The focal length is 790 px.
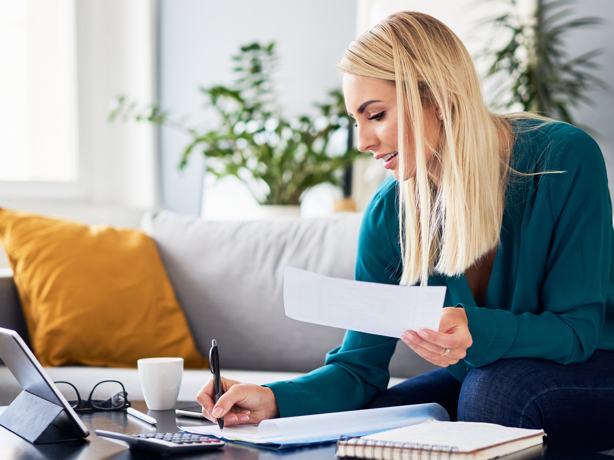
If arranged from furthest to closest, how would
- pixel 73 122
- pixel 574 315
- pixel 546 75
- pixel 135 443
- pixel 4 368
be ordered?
pixel 73 122, pixel 546 75, pixel 4 368, pixel 574 315, pixel 135 443

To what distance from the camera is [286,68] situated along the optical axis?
3.19 meters

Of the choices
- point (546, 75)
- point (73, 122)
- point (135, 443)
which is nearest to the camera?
point (135, 443)

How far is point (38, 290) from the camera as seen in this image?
1984 millimetres

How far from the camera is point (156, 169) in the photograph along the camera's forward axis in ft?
11.4

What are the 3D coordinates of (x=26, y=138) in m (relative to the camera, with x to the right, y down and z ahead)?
(-1.15, -0.38, 3.20)

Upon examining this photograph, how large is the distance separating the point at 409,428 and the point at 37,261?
1.35 metres

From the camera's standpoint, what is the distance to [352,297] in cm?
100

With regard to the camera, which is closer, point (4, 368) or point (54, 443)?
point (54, 443)

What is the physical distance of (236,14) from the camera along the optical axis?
332 cm

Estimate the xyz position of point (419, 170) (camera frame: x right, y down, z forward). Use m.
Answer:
(0.17, -0.09, 1.22)

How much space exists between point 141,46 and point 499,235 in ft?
8.43

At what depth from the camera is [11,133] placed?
314 cm

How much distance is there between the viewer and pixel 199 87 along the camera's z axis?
3247mm

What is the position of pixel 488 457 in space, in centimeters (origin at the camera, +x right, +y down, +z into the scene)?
(19, 24, 84)

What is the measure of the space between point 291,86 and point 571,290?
2171mm

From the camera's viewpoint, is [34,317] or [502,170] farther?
[34,317]

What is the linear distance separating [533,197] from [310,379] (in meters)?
0.44

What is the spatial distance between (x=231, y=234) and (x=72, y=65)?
5.27ft

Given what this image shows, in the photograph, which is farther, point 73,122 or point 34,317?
point 73,122

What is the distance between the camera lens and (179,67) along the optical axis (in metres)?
3.45

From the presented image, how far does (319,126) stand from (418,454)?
7.56 ft

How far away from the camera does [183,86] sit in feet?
11.3
